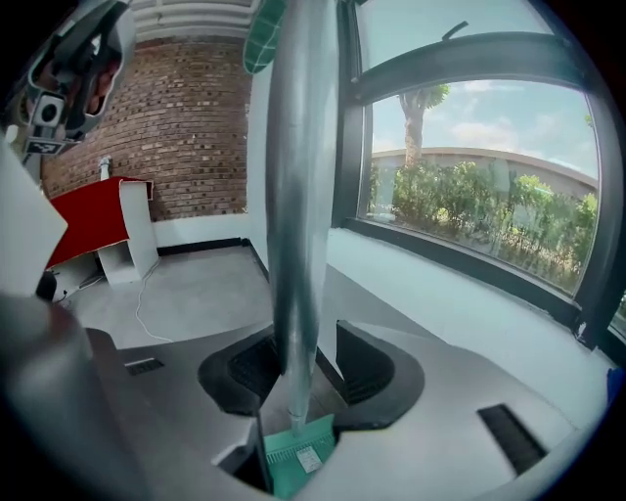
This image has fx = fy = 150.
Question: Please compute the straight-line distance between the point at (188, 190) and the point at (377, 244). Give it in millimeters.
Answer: 1661 mm.

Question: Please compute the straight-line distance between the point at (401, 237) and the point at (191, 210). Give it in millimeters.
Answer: 1718 mm.

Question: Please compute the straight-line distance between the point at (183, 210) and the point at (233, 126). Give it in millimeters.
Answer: 975 mm.

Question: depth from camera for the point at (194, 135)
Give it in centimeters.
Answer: 98.0 cm.

